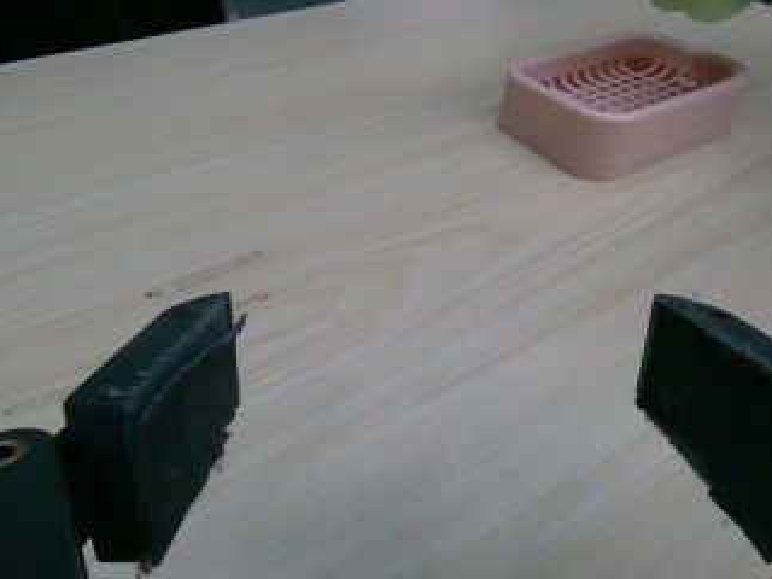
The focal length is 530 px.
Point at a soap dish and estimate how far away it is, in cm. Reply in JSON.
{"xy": [618, 126], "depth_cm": 25.2}
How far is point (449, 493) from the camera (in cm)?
15.6
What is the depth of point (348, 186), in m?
0.269
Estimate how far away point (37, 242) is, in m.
0.241
